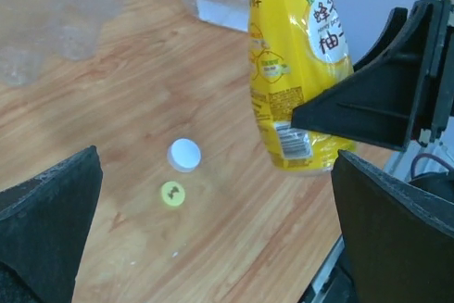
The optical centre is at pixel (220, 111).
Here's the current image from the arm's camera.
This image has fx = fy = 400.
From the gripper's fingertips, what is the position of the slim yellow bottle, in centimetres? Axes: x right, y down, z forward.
[4.8, -6.4, 12.6]
